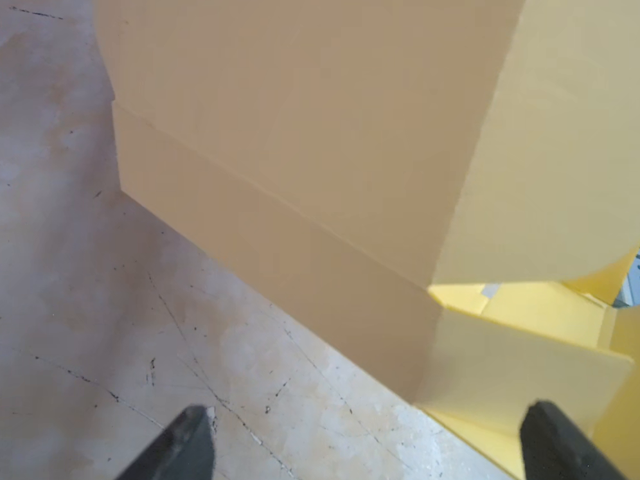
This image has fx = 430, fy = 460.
Measured from the fingertips in the gripper frame, the paper box at (428, 8) lies 1.0 cm to the right, 7.9 cm up and 1.7 cm forward.
